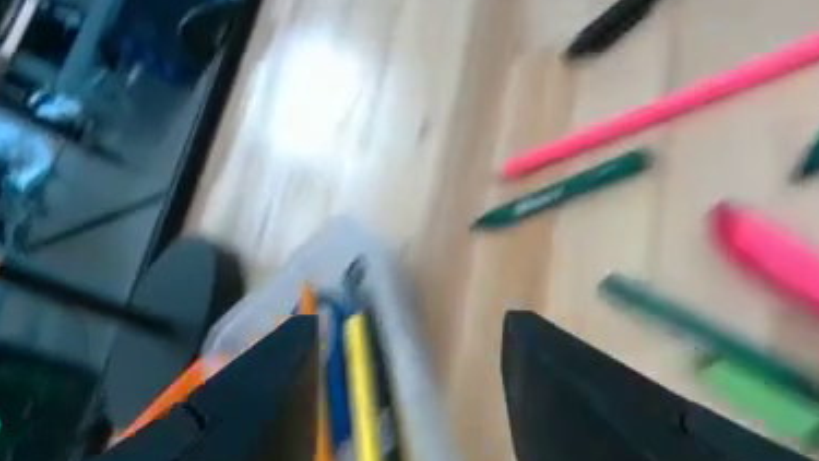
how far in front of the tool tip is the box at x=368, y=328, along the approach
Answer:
20.5 centimeters
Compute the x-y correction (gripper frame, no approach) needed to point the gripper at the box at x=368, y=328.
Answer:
0.2 centimeters left; 10.6 centimeters down
